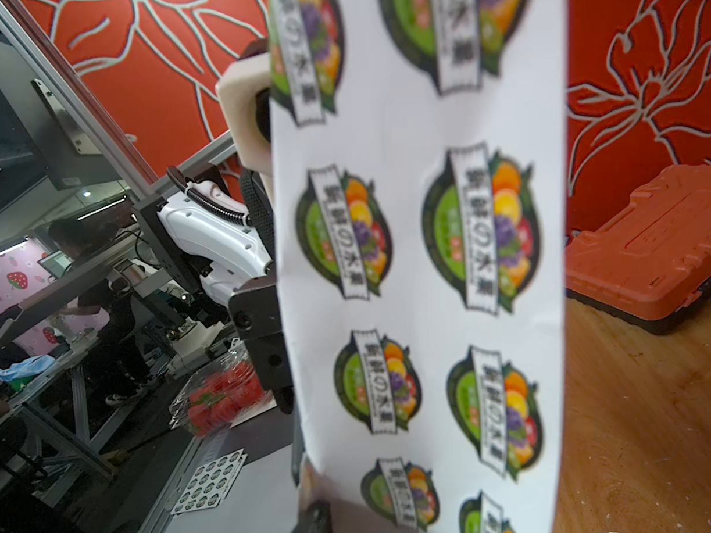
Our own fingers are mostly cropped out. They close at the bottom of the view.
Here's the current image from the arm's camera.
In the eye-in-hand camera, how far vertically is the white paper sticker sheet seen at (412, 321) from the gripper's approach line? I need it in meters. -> up 0.05 m
